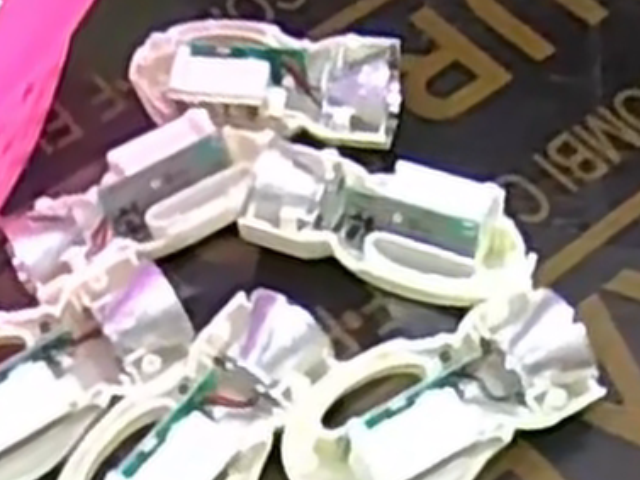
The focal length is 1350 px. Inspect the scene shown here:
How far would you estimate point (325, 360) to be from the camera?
0.291m

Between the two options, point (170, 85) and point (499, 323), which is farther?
point (170, 85)

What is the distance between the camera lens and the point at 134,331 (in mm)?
297

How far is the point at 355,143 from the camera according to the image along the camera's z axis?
33.0 cm

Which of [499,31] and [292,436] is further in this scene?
[499,31]

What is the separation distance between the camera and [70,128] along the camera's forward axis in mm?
355

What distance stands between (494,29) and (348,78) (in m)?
0.053

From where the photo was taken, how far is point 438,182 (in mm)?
309

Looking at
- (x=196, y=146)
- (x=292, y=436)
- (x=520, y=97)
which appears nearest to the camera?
(x=292, y=436)

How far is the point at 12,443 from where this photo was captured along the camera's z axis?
28.3cm

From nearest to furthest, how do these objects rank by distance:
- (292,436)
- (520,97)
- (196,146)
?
(292,436) → (196,146) → (520,97)

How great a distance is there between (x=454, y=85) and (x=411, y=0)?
33 mm

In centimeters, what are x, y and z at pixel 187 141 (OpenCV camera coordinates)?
(-3.1, -2.3, 32.0)

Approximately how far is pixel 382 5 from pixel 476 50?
3.1 cm

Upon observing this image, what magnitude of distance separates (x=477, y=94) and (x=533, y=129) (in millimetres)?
19

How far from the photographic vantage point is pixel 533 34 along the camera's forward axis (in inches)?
14.22

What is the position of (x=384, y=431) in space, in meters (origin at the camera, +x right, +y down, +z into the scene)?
(0.013, 0.038, 0.271)

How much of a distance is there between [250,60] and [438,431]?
0.364 ft

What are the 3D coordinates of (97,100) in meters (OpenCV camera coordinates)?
(-0.059, -0.037, 0.361)

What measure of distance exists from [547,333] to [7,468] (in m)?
0.117

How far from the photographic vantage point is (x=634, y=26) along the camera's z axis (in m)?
0.361

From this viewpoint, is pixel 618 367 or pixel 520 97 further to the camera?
pixel 520 97

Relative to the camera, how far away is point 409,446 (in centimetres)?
27.1
